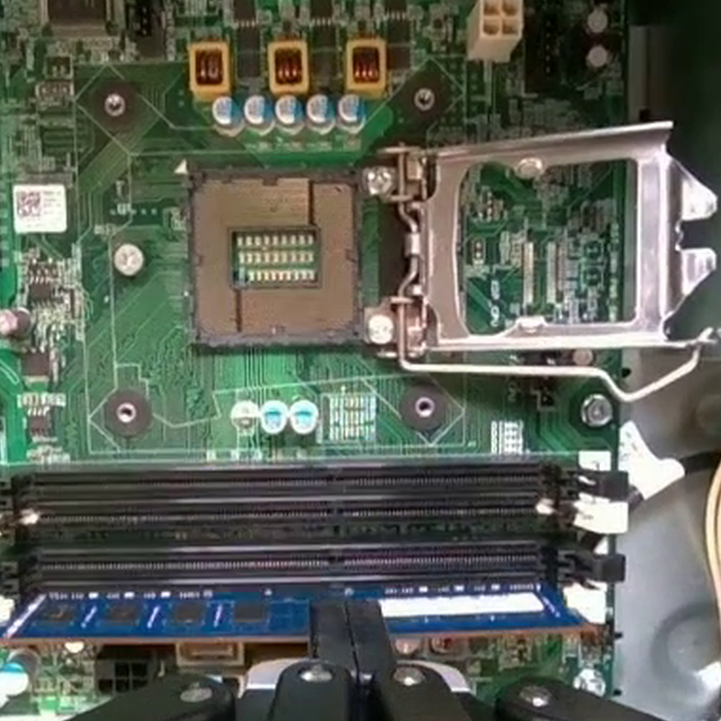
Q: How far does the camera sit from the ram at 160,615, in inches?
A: Approximately 7.0 in
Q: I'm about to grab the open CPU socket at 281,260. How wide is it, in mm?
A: Approximately 40 mm
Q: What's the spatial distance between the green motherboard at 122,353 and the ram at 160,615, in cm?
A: Approximately 6.5 cm
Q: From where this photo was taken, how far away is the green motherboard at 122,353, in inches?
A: Approximately 7.4 in
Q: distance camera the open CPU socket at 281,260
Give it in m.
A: Approximately 0.185 m
